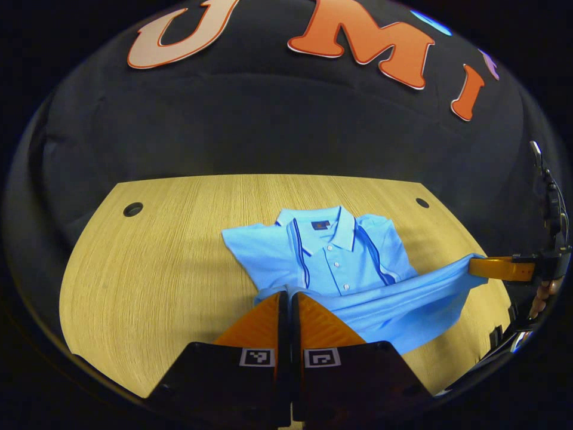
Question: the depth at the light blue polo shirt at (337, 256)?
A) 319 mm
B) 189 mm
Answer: A

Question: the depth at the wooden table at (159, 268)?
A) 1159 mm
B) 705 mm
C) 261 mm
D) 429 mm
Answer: C

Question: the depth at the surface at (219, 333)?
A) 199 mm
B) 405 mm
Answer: A

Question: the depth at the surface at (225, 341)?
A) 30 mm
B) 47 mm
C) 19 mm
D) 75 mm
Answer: D

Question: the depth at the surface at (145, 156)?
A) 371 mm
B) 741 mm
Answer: A

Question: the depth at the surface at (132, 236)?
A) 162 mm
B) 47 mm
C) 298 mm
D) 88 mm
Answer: C

